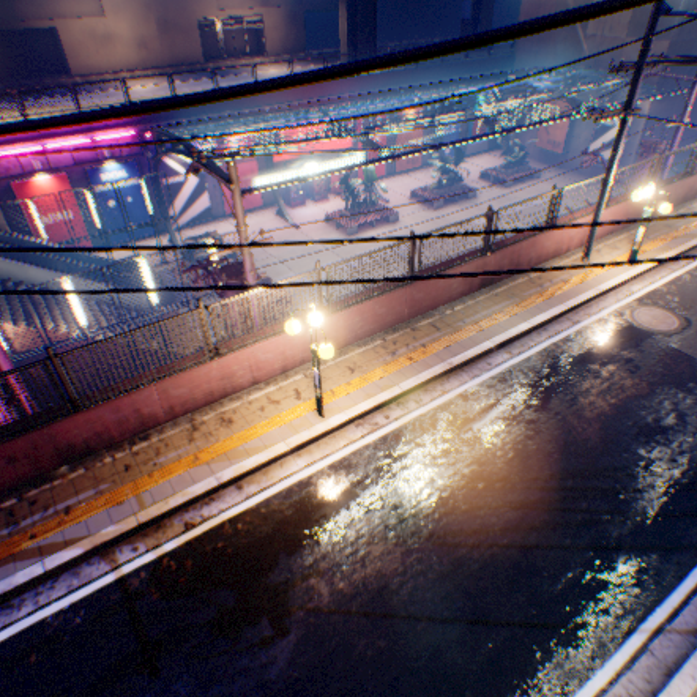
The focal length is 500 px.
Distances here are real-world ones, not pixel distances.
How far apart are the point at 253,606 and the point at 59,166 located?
2735 centimetres

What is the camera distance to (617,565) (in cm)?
753

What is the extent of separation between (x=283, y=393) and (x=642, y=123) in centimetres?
3587

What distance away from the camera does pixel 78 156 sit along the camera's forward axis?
27257 mm

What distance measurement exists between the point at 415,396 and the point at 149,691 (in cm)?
676

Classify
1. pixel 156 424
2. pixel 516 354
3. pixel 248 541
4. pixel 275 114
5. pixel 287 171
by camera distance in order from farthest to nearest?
pixel 287 171, pixel 275 114, pixel 516 354, pixel 156 424, pixel 248 541

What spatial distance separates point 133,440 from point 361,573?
503 centimetres

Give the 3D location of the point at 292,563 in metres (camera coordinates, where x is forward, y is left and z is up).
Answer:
(7.76, 0.86, -3.35)

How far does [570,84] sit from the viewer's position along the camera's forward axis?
3762 centimetres

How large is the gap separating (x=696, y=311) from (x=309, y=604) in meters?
12.3

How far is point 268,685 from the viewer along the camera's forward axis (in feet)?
21.1

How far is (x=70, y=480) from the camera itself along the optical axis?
29.4ft

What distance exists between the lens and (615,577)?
7.38 meters

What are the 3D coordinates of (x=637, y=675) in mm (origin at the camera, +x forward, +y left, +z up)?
(6306, -3762, -4257)

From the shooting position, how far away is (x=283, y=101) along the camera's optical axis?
105 ft

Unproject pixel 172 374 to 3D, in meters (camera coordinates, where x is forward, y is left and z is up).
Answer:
(9.48, 3.25, -0.50)

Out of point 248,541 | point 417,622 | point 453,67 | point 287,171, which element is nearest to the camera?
point 417,622

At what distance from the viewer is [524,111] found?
41621mm

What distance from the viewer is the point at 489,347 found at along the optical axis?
11.7 metres

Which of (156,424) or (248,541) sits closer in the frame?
(248,541)

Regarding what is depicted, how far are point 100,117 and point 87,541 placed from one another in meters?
7.92

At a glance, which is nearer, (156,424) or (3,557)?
(3,557)
